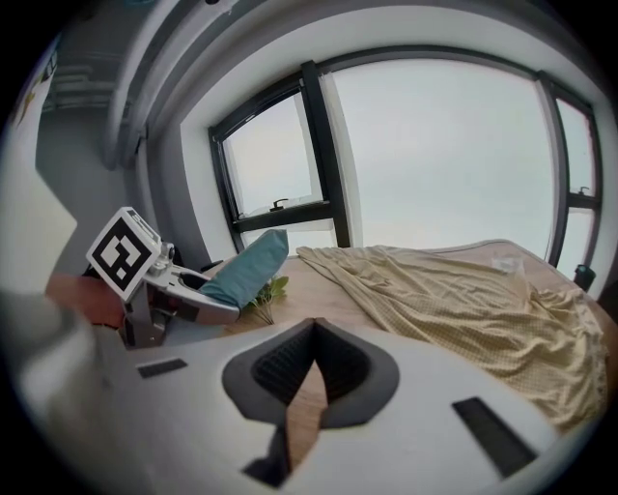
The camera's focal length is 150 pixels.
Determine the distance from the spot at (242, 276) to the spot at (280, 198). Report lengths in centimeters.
89.7 centimeters
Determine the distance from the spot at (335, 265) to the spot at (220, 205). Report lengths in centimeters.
109.3 centimeters
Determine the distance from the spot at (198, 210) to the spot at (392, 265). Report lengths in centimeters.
120.3 centimeters
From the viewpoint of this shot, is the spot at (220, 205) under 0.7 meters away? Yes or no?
no
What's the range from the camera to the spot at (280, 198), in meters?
0.993 meters
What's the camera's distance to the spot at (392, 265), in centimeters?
36.8 centimeters
